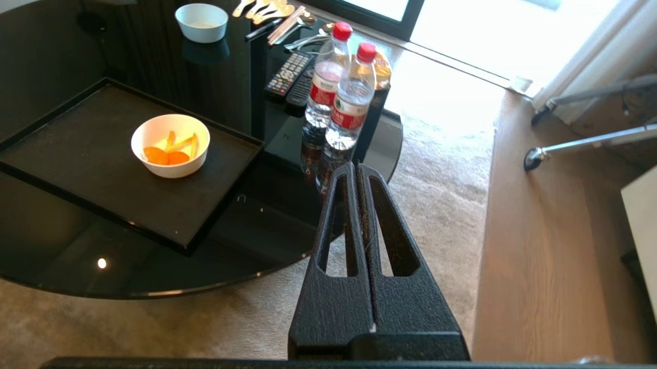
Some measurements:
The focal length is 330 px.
The dish at [170, 146] or the point at [40, 339]: which one is farther away from the camera? Reply in plain English.
The point at [40, 339] is farther.
The point at [46, 332] or the point at [447, 159]: which one is farther away from the camera? Reply in plain English.
The point at [447, 159] is farther.
The point at [158, 100] or the point at [530, 192]: which one is farther away from the camera? Reply in plain English.
The point at [530, 192] is farther.
The point at [337, 250] or the point at [182, 124]: which one is farther away from the camera? Reply in plain English.
The point at [337, 250] is farther.
